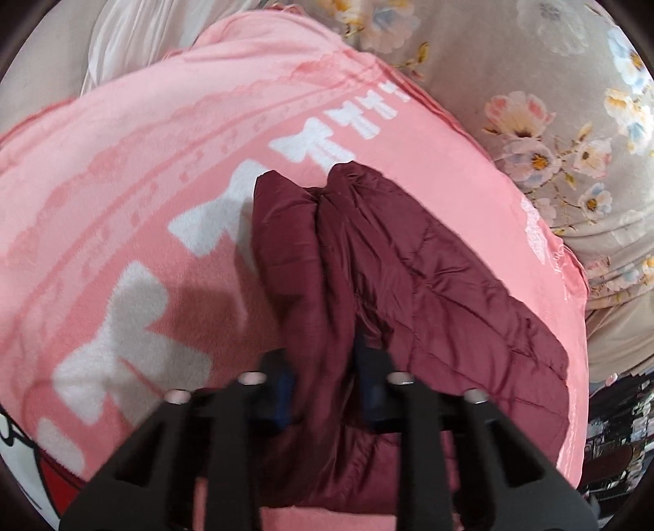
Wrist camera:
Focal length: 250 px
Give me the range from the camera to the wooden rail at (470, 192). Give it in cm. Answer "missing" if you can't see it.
missing

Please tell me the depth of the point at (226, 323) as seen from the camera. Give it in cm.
15.3

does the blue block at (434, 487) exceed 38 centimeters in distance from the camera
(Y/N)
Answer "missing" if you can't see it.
missing

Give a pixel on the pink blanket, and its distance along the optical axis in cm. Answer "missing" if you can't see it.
(123, 205), 15.2 centimeters

